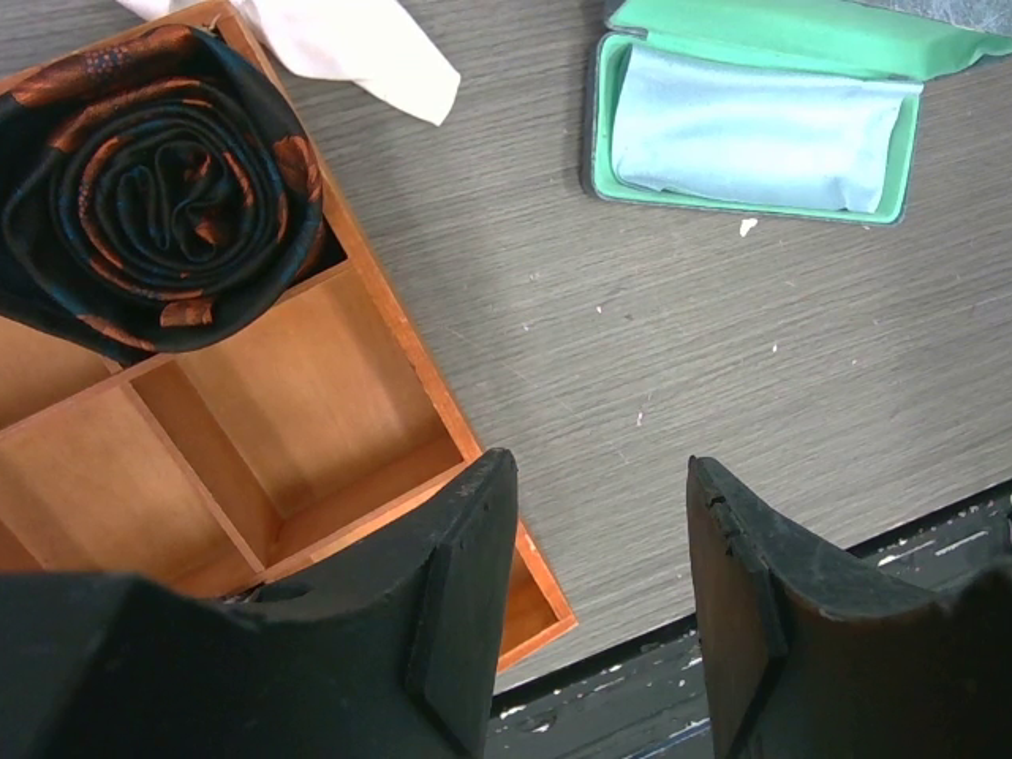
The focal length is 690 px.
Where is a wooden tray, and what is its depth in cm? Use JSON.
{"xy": [198, 467], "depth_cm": 23.8}
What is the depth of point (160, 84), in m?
0.197
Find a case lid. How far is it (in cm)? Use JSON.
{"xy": [919, 40], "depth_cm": 27.1}
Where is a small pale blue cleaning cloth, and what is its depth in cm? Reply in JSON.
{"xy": [734, 133], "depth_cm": 31.0}
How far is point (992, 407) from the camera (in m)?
0.400
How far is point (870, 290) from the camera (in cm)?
35.7
